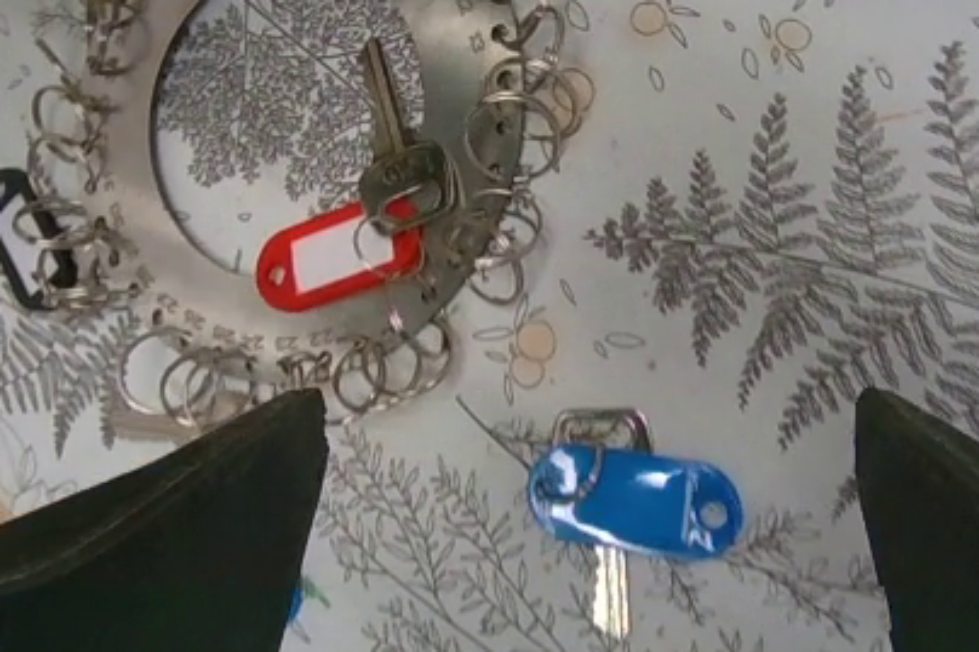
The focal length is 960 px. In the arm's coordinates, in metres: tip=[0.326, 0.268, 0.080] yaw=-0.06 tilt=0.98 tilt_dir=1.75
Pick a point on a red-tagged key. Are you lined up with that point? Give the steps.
Red-tagged key: at (333, 255)
Where the gripper would land, going straight down: (692, 394)
Offset right in the picture ~ -0.091 m
Offset up in the picture ~ 0.034 m
Picture right, in the arm's axes = (cos(yaw), sin(yaw)) = (cos(-0.06), sin(-0.06)) = (0.998, -0.060)
Picture up, in the arm's axes = (-sin(yaw), cos(yaw)) = (0.060, 0.998)
Move = offset right * picture right + offset up * picture up = -0.091 * (0.998, -0.060) + 0.034 * (0.060, 0.998) = (-0.089, 0.039) m
Target = tip + move = (0.326, 0.268) + (-0.089, 0.039) = (0.237, 0.307) m
Length of the move = sqrt((-0.089)**2 + 0.039**2) = 0.097 m
Lined up (within 0.02 m)? 0.097 >= 0.02, so no
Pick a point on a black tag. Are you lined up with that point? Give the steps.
Black tag: at (8, 192)
Where the gripper would land, going straight down: (692, 394)
Offset right in the picture ~ -0.208 m
Offset up in the picture ~ 0.058 m
Picture right, in the arm's axes = (cos(yaw), sin(yaw)) = (cos(-0.06), sin(-0.06)) = (0.998, -0.060)
Picture up, in the arm's axes = (-sin(yaw), cos(yaw)) = (0.060, 0.998)
Move = offset right * picture right + offset up * picture up = -0.208 * (0.998, -0.060) + 0.058 * (0.060, 0.998) = (-0.204, 0.070) m
Target = tip + move = (0.326, 0.268) + (-0.204, 0.070) = (0.122, 0.338) m
Length of the move = sqrt((-0.204)**2 + 0.070**2) = 0.216 m
Lined up (within 0.02 m)? 0.216 >= 0.02, so no
